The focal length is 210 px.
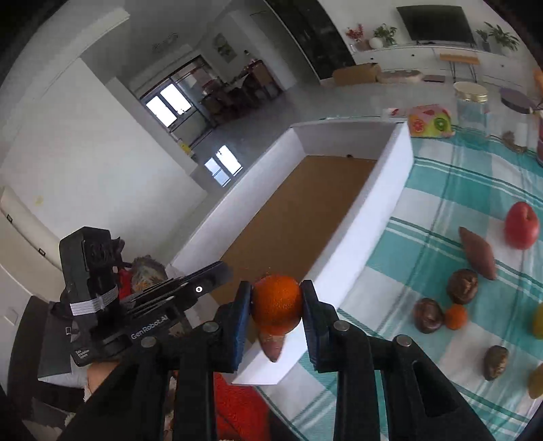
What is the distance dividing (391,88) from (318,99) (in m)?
1.01

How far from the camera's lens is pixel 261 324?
10.7 centimetres

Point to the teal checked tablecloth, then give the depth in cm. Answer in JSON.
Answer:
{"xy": [424, 237], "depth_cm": 25.3}

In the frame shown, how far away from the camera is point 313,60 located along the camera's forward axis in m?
2.41

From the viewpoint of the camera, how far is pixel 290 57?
316.4cm

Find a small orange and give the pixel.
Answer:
[455, 316]

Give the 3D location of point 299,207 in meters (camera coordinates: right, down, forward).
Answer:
(0.054, -0.055, 0.436)

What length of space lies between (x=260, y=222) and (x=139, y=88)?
5355mm

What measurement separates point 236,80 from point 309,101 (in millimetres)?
2042

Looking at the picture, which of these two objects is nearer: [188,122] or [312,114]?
[312,114]

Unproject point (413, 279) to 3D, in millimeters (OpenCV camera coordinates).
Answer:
(188, 62, 233)

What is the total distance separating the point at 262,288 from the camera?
11.0 cm

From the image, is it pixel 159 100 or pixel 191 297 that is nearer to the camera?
pixel 191 297

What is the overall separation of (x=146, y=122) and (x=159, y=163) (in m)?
1.49

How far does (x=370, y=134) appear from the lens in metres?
0.34

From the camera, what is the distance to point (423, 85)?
1340 millimetres

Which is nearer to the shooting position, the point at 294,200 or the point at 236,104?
the point at 294,200

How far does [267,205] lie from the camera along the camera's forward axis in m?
0.50

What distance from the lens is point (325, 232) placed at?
0.36 metres
